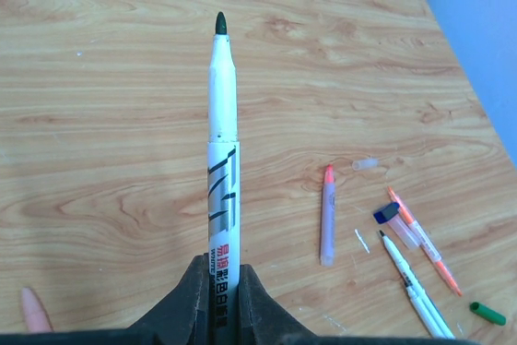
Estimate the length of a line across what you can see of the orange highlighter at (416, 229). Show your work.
Physical size ≈ 13.7 cm
Edge pixels: (388, 187), (460, 295)
Size in the image = sqrt((460 - 388)^2 + (295 - 187)^2) = 130 px
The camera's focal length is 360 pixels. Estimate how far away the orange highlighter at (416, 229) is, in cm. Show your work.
Distance from the camera = focal length * physical size / size in the image = 360 * 13.7 / 130 = 37.9 cm
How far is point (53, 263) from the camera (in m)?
0.224
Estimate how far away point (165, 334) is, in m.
0.076
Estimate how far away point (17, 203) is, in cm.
22.7
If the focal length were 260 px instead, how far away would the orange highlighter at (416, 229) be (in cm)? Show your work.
Distance from the camera = focal length * physical size / size in the image = 260 * 13.7 / 130 = 27.4 cm
